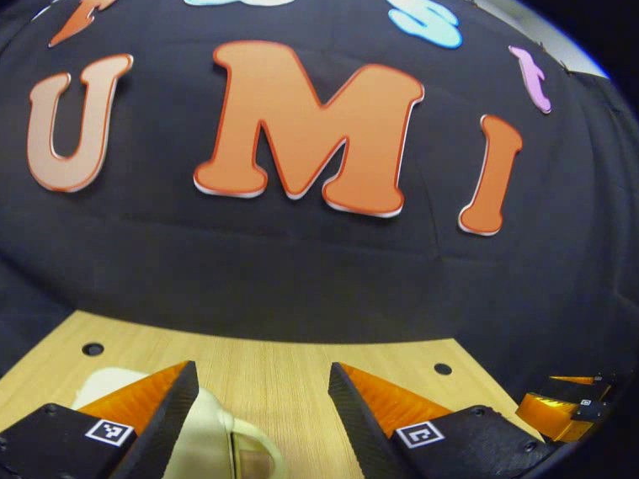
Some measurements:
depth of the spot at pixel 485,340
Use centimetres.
69.1

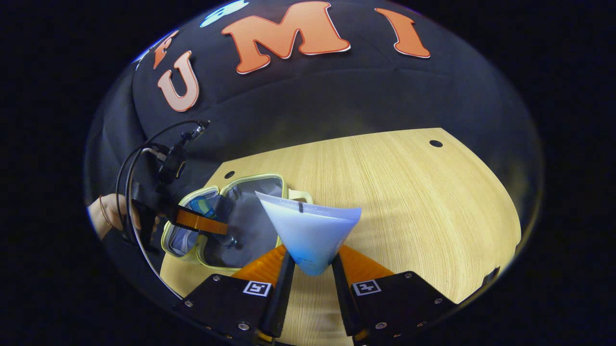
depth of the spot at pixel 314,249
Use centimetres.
9.1

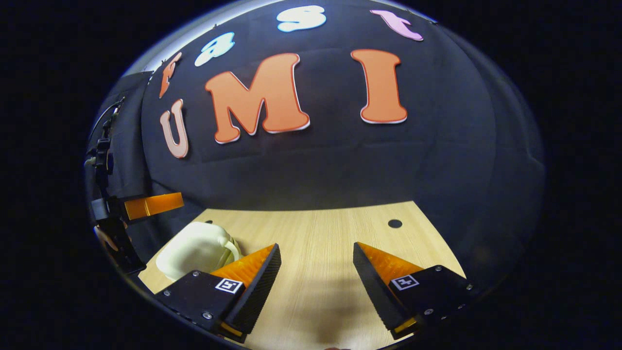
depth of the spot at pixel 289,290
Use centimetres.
30.4

